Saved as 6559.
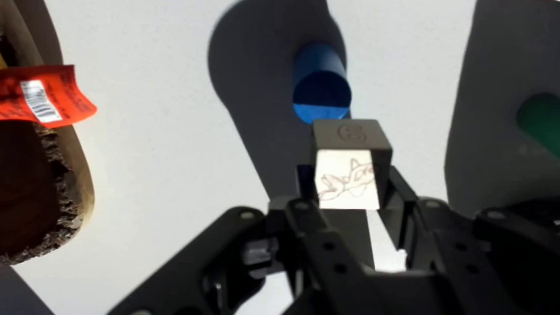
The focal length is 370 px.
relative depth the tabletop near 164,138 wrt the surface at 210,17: 4.3 centimeters
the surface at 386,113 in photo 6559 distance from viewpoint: 25.0 centimeters
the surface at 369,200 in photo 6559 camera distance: 15.5 centimeters
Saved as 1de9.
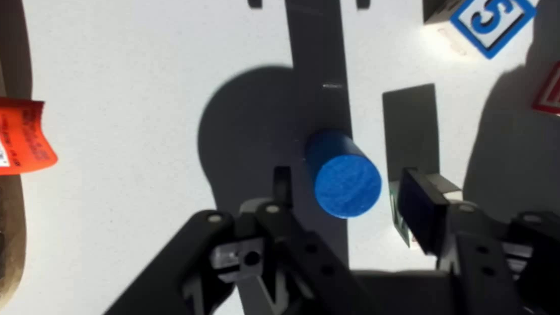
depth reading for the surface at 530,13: 17.0 centimeters
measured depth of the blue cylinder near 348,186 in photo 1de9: 15.1 centimeters
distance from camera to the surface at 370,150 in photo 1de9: 21.7 centimeters
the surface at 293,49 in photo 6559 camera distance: 23.0 centimeters
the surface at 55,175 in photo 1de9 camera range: 21.7 centimeters
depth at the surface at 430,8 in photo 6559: 21.6 centimeters
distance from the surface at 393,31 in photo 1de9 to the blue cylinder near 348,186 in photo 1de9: 9.9 centimeters
